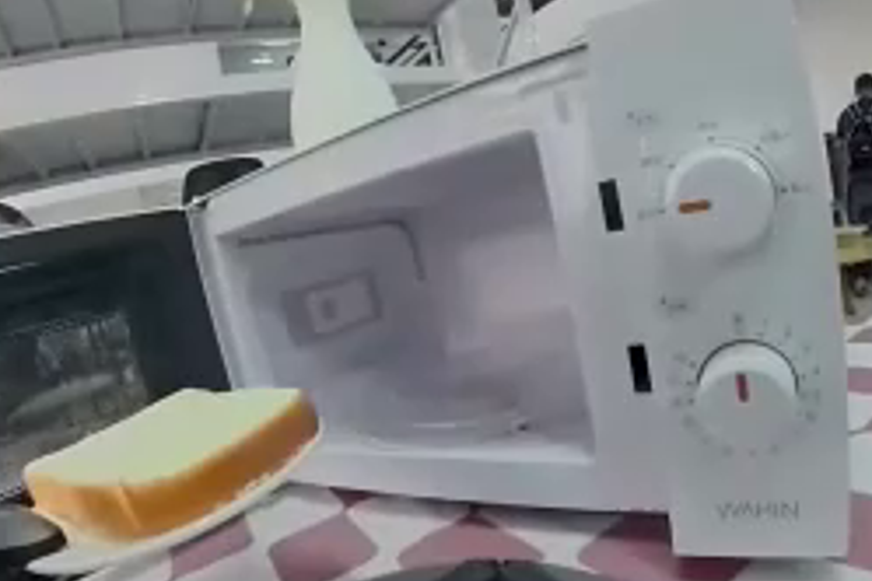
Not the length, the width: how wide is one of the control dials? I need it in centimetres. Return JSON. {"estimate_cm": 3.9}
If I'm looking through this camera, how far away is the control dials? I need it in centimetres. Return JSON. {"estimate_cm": 17.2}
